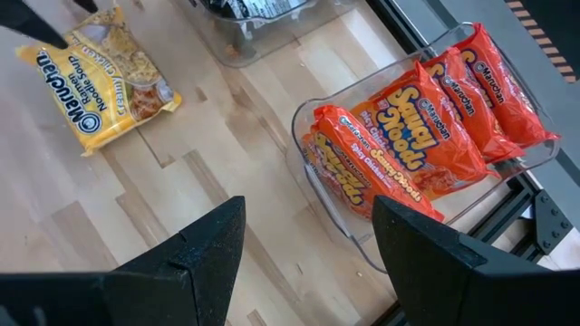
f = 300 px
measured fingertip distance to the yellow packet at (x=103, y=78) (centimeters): 30
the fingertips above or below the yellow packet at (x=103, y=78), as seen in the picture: below
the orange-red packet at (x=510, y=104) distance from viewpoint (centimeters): 29
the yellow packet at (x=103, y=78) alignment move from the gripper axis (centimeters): 20 to the left and 3 up
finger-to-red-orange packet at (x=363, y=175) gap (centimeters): 16
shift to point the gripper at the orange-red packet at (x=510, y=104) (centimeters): 21 to the right and 1 up
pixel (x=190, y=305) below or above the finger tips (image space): below
